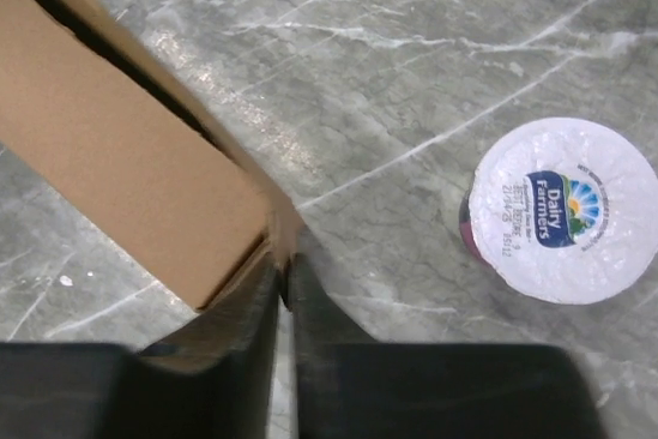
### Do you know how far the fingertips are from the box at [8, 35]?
That's about 5.3in.

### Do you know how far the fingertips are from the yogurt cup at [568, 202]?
That's about 4.6in.

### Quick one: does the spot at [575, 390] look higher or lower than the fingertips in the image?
The spot at [575, 390] is lower in the image.

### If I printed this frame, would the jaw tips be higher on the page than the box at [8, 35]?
No.

